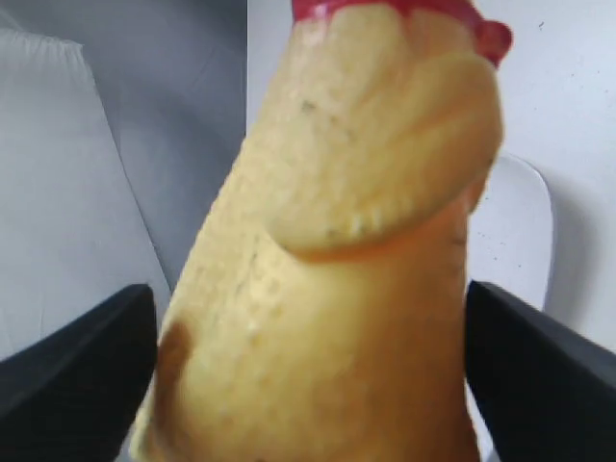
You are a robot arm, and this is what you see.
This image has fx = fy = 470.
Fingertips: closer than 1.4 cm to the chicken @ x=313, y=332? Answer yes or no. No.
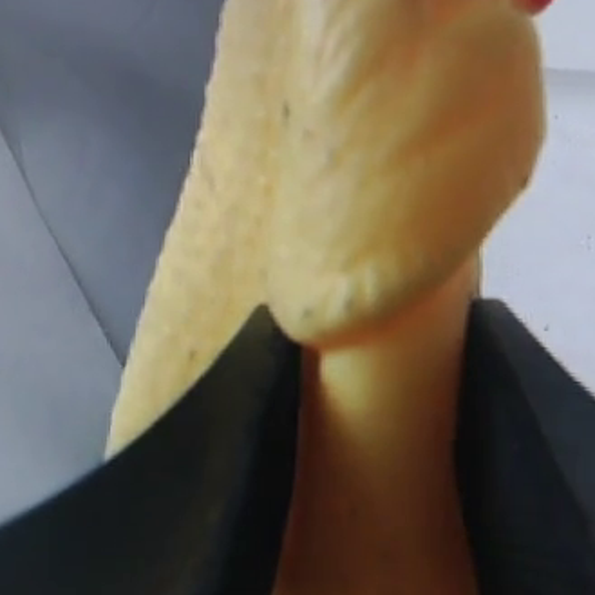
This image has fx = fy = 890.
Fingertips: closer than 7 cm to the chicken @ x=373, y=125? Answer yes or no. Yes.
